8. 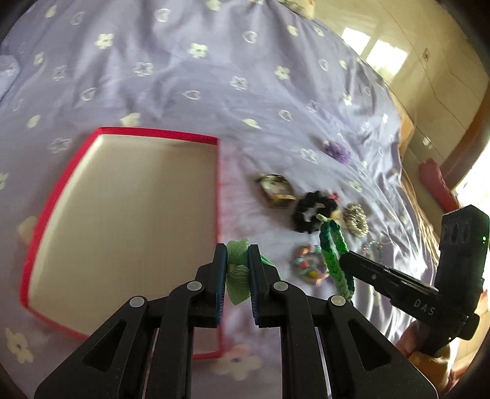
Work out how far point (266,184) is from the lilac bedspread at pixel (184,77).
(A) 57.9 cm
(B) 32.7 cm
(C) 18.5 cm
(B)
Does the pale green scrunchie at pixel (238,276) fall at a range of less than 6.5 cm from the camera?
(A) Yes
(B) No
(B)
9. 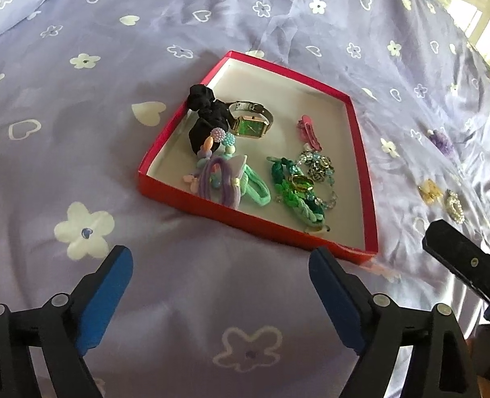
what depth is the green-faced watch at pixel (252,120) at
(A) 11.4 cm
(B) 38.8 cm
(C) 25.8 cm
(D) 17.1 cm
(C)
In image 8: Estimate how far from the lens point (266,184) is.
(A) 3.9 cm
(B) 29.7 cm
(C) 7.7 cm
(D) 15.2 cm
(B)
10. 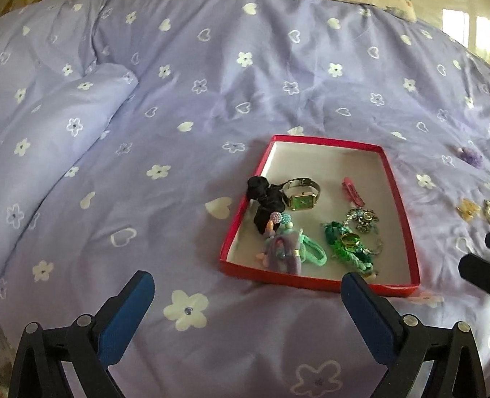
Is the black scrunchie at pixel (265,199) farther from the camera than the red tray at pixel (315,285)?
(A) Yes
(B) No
(A)
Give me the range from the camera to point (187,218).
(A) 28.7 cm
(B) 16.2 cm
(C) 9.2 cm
(A)
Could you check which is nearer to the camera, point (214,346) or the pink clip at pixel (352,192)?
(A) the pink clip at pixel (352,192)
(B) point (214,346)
(B)
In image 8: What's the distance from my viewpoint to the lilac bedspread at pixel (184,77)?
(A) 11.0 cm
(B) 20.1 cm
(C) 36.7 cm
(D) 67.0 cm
(C)
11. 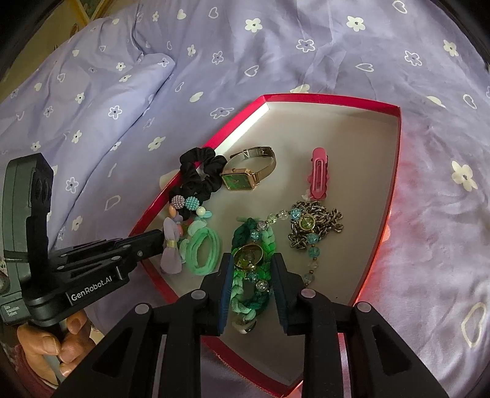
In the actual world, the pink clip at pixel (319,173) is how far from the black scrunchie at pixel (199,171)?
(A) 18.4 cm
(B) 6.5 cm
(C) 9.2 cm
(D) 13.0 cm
(D)
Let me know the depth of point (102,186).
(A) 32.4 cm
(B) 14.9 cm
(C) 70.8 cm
(A)
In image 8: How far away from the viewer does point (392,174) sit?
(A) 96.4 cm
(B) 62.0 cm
(B)
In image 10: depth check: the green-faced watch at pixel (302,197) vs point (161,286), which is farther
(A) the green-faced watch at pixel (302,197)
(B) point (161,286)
(A)
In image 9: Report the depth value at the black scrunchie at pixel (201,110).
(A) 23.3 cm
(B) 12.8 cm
(A)
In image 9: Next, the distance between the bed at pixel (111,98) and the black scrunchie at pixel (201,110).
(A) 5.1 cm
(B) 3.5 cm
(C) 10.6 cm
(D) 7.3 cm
(C)
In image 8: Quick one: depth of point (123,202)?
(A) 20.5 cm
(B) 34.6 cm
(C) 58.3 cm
(A)
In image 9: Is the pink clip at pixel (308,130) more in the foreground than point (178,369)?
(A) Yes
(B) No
(B)
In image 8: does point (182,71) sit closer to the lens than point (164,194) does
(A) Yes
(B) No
(B)
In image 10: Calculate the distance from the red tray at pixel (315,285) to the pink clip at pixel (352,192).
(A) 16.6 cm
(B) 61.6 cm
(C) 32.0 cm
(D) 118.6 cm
(A)
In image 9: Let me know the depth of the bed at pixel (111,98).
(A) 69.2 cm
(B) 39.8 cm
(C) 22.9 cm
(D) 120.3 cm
(C)
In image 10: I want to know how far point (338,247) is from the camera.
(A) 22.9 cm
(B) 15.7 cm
(A)
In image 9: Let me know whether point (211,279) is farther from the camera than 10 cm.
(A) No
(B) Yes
(B)
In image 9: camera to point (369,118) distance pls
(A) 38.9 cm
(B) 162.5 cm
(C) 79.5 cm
(A)
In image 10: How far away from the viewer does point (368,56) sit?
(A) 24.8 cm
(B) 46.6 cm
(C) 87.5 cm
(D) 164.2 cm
(B)
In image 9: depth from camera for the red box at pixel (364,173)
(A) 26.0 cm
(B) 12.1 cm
(A)
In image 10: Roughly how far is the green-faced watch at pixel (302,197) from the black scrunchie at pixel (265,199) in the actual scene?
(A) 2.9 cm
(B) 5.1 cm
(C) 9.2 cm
(B)
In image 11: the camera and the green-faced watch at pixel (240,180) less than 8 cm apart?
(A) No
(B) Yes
(A)
